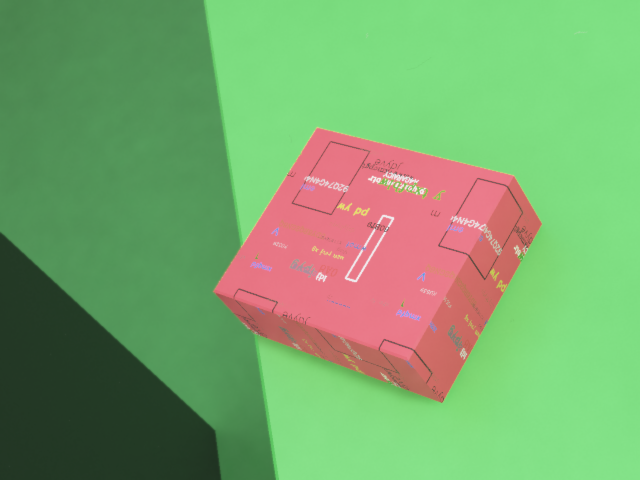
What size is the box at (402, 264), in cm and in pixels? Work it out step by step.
Real size ≈ 9.8 cm
Edge pixels: (275, 193), (491, 314)
Apparent size = √((491 - 275)² + (314 - 193)²) = 248 px
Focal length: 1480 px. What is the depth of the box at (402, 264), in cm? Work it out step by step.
Distance from the camera = focal length × real size / apparent size = 1480 × 9.8 / 248 = 58.5 cm
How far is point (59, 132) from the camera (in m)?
1.89
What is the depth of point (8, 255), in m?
1.23
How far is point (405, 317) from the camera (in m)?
0.52
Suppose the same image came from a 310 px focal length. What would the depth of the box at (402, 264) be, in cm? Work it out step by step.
Distance from the camera = focal length × real size / apparent size = 310 × 9.8 / 248 = 12.2 cm
